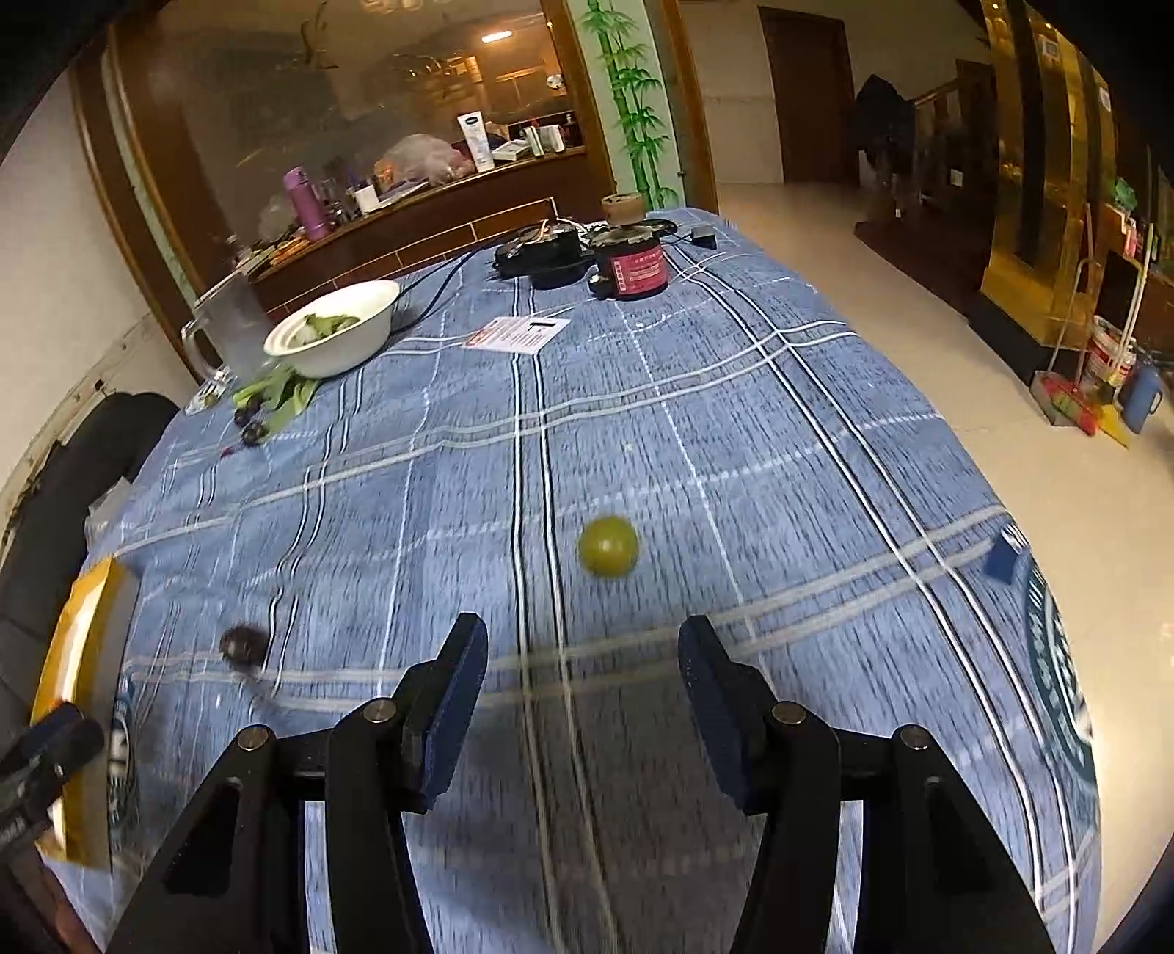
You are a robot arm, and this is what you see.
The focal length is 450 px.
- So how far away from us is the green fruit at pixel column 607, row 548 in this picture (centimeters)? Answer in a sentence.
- From the lens, the green fruit at pixel column 607, row 548 is about 17.2 cm away.
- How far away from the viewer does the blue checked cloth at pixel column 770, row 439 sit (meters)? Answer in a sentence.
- The camera sees the blue checked cloth at pixel column 770, row 439 at a depth of 0.210 m.
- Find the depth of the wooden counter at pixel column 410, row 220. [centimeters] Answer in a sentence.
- The wooden counter at pixel column 410, row 220 lies at roughly 85.8 cm from the camera.
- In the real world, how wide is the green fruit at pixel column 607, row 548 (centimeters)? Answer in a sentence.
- To fit around the green fruit at pixel column 607, row 548, the fingers should spread 2.5 cm.
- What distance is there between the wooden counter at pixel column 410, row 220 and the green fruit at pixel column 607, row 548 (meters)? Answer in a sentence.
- The green fruit at pixel column 607, row 548 lies at a distance from the wooden counter at pixel column 410, row 220 of about 1.060 m.
